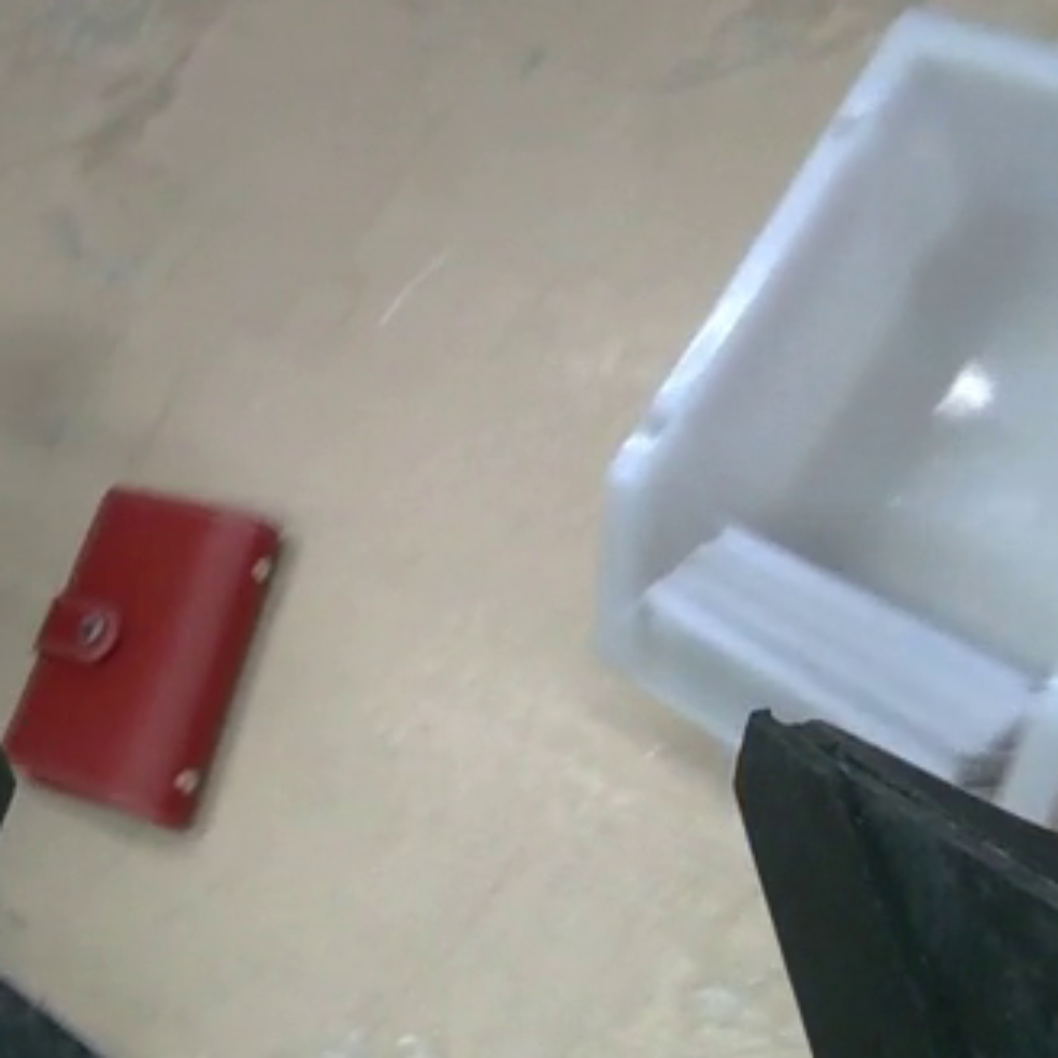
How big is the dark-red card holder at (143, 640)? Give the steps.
Physical span: about 10.3 cm
Opposite edges: (94, 797), (190, 499)
Span in the image = sqrt((190 - 94)^2 + (797 - 499)^2) = 313 px
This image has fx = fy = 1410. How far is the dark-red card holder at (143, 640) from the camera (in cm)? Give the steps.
Distance from the camera = focal length * physical span / span in the image = 1410 * 10.3 / 313 = 46.4 cm
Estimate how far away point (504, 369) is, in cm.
46.3
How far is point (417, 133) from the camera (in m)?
0.52
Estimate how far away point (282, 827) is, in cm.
43.9
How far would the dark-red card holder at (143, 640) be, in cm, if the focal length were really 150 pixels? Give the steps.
Distance from the camera = focal length * physical span / span in the image = 150 * 10.3 / 313 = 4.9 cm
